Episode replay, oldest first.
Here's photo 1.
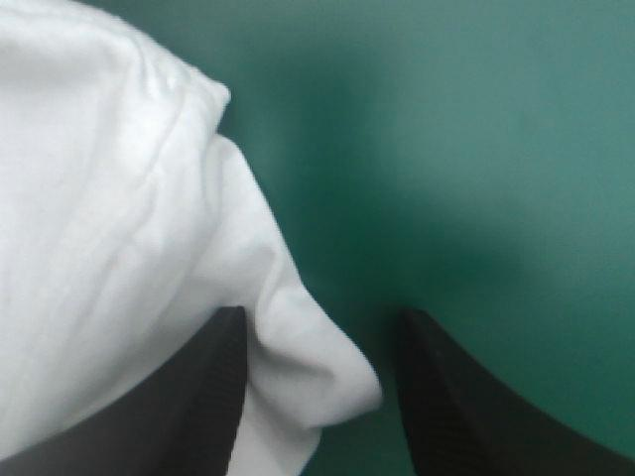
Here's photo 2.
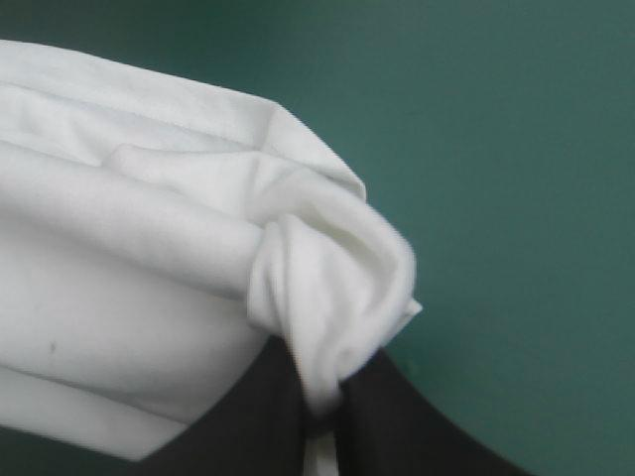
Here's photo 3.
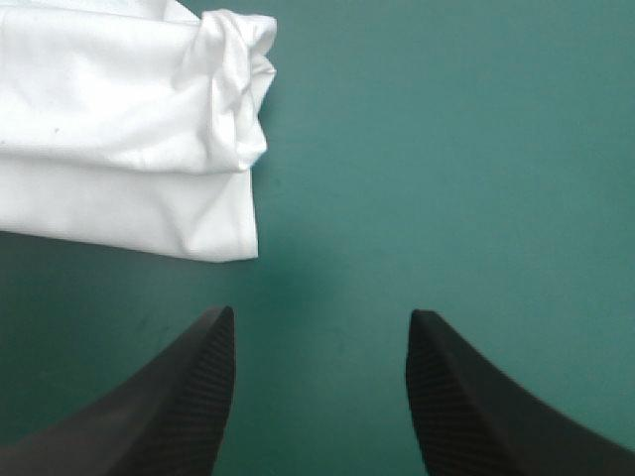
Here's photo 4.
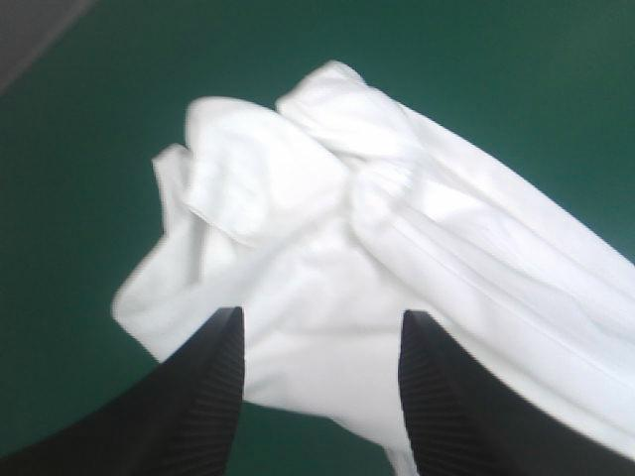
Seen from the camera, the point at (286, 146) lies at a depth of 12 inches.
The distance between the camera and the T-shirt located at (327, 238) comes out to 11 inches.
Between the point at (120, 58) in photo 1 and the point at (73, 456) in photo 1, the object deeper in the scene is the point at (120, 58) in photo 1.
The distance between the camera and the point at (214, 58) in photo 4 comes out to 15 inches.
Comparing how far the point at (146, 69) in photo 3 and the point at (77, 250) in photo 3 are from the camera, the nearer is the point at (146, 69) in photo 3.
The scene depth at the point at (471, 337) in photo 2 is 8 inches.
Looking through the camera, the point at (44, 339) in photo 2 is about 6 inches away.
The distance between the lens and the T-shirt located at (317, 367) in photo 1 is 5 inches.
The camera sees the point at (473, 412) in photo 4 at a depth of 3 inches.
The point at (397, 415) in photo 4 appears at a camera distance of 10 inches.
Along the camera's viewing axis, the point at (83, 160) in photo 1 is 4 inches out.
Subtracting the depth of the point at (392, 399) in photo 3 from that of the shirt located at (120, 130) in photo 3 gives -2 inches.
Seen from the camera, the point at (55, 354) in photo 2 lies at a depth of 6 inches.
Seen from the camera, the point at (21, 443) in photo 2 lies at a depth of 8 inches.
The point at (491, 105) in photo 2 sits 9 inches from the camera.
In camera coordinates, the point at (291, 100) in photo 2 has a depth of 9 inches.
